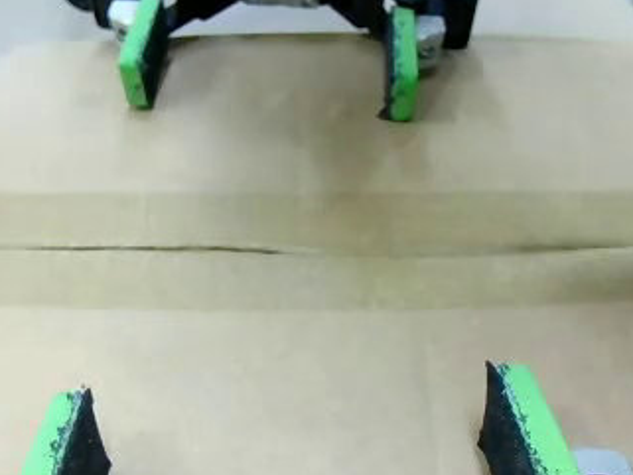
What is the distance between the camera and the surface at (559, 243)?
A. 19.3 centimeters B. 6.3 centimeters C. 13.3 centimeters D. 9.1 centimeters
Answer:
A
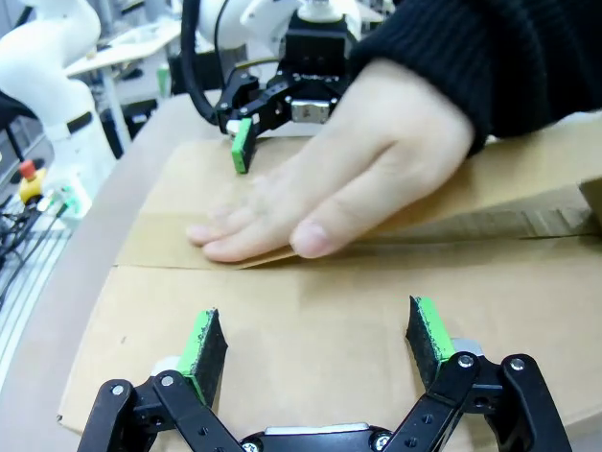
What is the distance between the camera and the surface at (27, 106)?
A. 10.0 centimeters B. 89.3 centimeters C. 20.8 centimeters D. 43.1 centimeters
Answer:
D
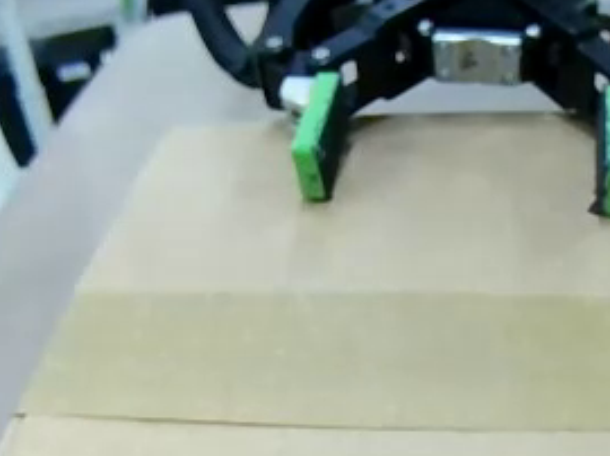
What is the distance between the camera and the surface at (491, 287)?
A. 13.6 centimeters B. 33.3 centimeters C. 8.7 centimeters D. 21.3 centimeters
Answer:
D
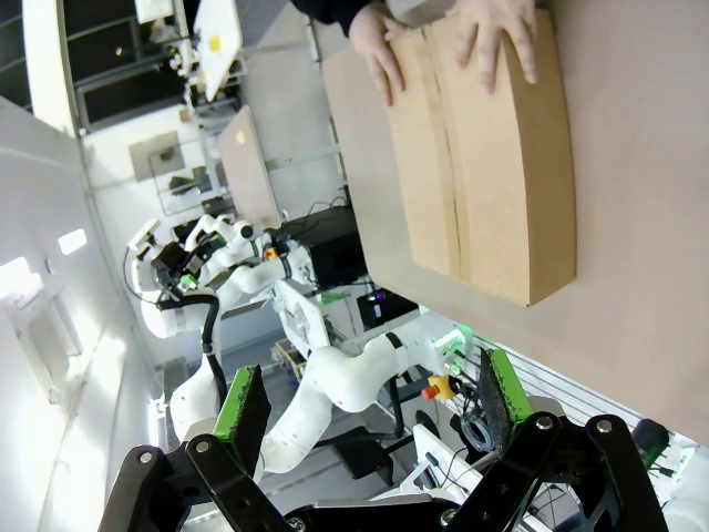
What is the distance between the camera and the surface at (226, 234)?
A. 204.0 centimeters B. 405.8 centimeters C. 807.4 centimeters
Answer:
A
